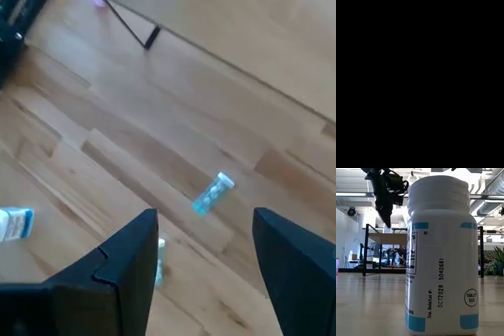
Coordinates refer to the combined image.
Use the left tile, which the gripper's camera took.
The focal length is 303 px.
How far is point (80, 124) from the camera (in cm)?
49.3
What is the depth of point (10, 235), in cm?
46.6
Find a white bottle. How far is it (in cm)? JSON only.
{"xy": [3, 224], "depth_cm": 44.9}
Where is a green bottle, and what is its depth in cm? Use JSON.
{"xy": [212, 195], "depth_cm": 43.0}
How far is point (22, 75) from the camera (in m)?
0.53
